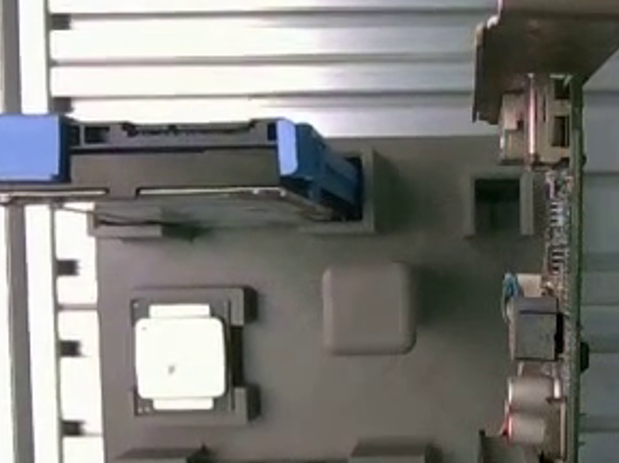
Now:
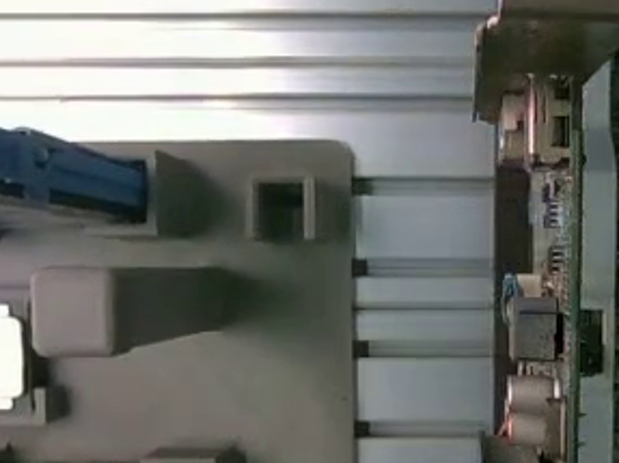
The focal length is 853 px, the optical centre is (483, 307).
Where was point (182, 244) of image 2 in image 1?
[381, 242]
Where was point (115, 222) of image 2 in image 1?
[331, 220]
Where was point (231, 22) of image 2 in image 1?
[424, 18]
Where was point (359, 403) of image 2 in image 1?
hidden
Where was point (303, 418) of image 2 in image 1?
[499, 415]
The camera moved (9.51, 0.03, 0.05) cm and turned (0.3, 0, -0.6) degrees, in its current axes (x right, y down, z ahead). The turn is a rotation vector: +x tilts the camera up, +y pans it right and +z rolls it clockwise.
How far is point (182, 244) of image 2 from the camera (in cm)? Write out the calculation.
Match in image 1: (381, 242)
Lens distortion: small
Without the rotation = (381, 242) rotated by (-0.3, 0, 0.6) degrees = (382, 245)
Parallax in x = 382 − 182 = 200 px
Pixels from centre = 382 − 483 = -101 px
Depth = (focal length × move right − pixels from centre × move ahead) / parallax = (853 × 9.51 − (-101) × 0.05) / 200 = (8112.03 − (-5.05)) / 200 = 8117.08 / 200 = 40.6 cm
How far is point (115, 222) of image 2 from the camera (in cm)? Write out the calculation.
Match in image 1: (331, 220)
Lens distortion: small
Without the rotation = (331, 220) rotated by (-0.3, 0, 0.6) degrees = (332, 223)
Parallax in x = 332 − 115 = 217 px
Pixels from centre = 332 − 483 = -151 px
Depth = (focal length × move right − pixels from centre × move ahead) / parallax = (853 × 9.51 − (-151) × 0.05) / 217 = (8112.03 − (-7.55)) / 217 = 8119.58 / 217 = 37.4 cm
